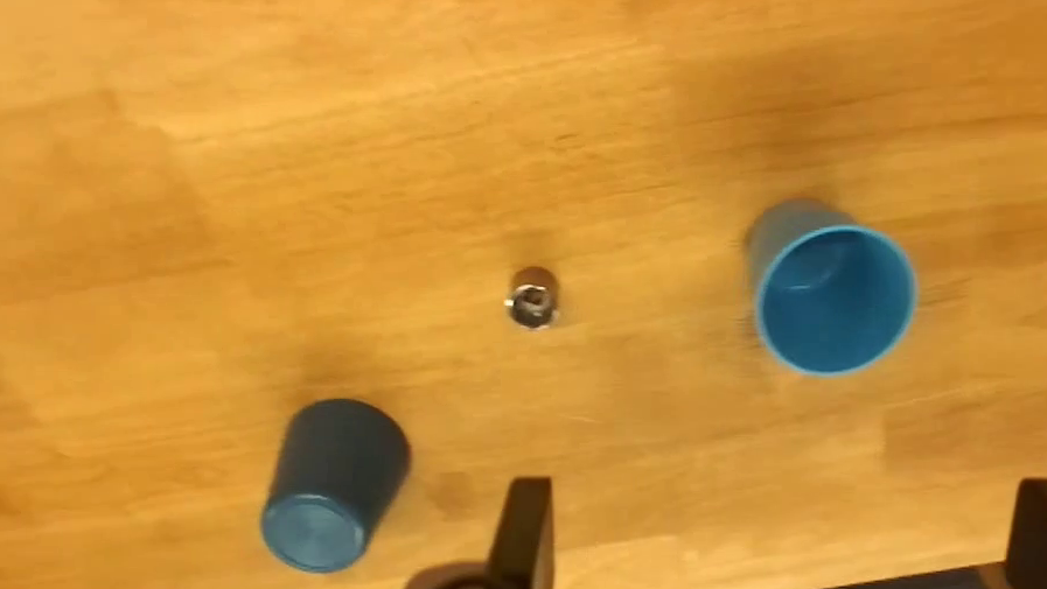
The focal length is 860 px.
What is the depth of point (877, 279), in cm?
43.0
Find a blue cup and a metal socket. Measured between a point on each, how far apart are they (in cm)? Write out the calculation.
Blue cup: pixel (832, 272), depth ≈ 46.3 cm
Metal socket: pixel (531, 301), depth ≈ 46.4 cm
Difference in the image plane ≈ 16.4 cm
Depth difference = 46.4 - 46.3 = 0.1 cm
Total distance = √(difference in the image plane² + depth difference²) = √(16.4² + 0.1²) = 16.4 cm
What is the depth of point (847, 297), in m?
0.446
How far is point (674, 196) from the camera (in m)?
0.463
